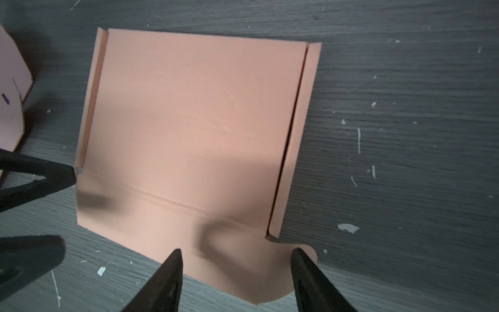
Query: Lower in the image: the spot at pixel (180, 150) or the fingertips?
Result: the fingertips
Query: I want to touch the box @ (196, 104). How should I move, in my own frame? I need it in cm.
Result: left 2.3 centimeters, then up 6.7 centimeters, then forward 4.3 centimeters
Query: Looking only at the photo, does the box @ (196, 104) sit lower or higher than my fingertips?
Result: higher
